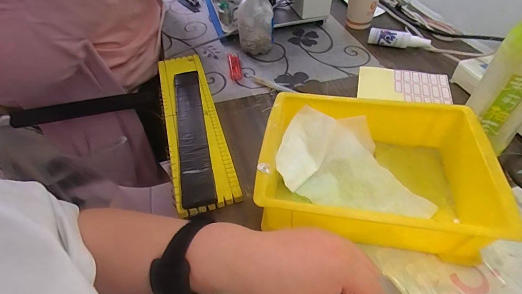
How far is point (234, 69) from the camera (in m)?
0.55
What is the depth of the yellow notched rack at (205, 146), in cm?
46.2
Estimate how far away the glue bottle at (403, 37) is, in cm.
58.1
